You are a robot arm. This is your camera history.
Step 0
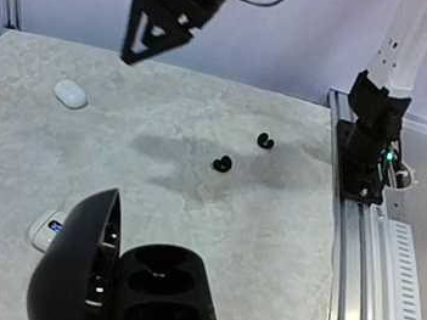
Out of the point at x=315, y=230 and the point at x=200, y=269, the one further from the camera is the point at x=315, y=230.
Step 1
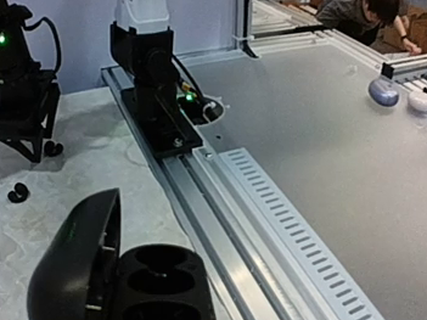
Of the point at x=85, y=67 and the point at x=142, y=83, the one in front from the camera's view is the point at x=142, y=83.
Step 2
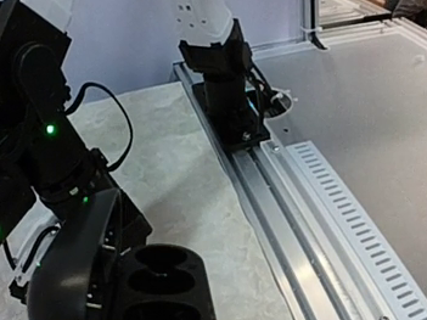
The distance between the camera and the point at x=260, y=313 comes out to 36.7 cm.
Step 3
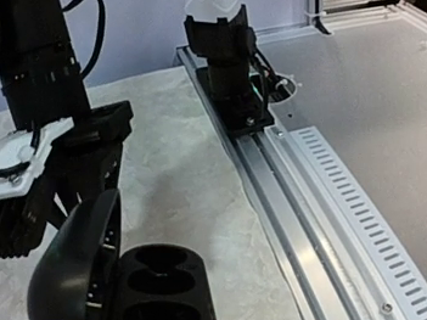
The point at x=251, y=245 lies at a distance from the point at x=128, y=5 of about 50.8 cm.
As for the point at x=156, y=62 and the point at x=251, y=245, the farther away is the point at x=156, y=62.
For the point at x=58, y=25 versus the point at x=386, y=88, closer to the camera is the point at x=58, y=25.
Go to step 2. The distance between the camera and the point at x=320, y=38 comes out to 83.9 cm.
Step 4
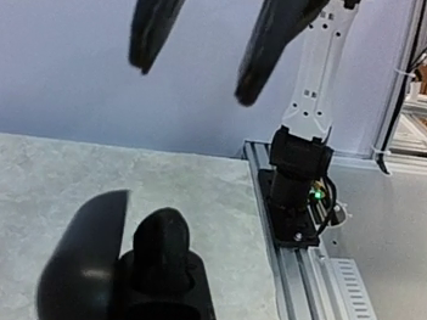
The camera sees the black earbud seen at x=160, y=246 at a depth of 10.4 cm.
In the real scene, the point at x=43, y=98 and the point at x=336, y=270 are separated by 62.0 cm, point to point.
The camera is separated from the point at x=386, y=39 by 74.1 cm.
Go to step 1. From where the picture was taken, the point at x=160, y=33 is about 50.3 cm away.
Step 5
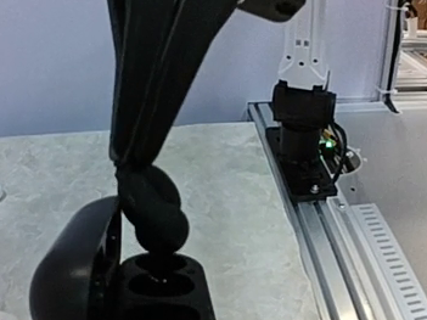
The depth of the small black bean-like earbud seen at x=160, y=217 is 10.0 cm.
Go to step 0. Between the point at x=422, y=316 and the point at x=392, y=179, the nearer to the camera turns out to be the point at x=422, y=316.
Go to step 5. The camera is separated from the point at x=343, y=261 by 46.5 cm.
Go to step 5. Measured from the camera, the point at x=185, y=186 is 59.8 cm away.
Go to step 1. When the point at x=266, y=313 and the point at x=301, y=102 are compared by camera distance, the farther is the point at x=301, y=102.
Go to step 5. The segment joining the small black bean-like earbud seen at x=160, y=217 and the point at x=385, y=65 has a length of 80.4 cm.
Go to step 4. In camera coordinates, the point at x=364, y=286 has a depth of 52.1 cm.
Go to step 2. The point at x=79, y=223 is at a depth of 9.1 cm.
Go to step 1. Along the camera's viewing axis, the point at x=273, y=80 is 73.4 cm out.
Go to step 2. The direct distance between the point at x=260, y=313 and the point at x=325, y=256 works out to 9.3 cm.
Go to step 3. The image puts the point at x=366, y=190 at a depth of 46.2 cm.
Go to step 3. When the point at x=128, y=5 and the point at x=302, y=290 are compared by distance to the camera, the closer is the point at x=302, y=290.
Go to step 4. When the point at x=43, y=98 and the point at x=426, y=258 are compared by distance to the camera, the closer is the point at x=426, y=258.
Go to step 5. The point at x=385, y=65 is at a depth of 78.7 cm.
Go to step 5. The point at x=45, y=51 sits 71.7 cm from the camera.
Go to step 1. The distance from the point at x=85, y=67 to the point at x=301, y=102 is 39.9 cm.
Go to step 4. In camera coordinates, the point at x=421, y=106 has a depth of 119.7 cm.
